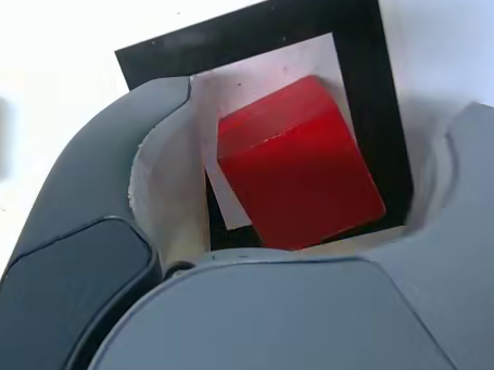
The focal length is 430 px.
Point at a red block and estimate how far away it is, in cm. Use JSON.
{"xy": [291, 162], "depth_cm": 12.6}
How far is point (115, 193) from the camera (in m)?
0.078
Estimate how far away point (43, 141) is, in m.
0.179
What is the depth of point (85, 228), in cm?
7.3
